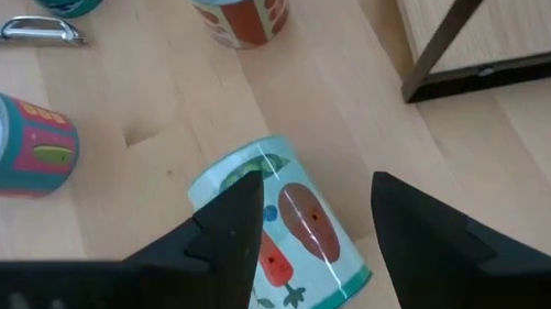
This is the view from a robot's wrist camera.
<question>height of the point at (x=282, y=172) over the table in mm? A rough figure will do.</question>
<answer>~55 mm.</answer>
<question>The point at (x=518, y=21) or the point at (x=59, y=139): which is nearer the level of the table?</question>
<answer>The point at (x=59, y=139).</answer>
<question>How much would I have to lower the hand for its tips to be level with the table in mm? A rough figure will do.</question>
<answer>~117 mm.</answer>
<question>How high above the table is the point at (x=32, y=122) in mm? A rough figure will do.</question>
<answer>~39 mm.</answer>
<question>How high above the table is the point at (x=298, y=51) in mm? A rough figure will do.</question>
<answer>~0 mm.</answer>
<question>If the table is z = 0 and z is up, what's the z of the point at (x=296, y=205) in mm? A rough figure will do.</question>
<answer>~56 mm.</answer>
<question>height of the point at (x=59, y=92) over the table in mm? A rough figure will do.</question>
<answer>~0 mm.</answer>
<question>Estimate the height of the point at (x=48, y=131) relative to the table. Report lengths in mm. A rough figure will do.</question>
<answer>~28 mm.</answer>
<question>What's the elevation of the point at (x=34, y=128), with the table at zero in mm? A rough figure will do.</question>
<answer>~38 mm.</answer>
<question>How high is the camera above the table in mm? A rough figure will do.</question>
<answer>~228 mm.</answer>
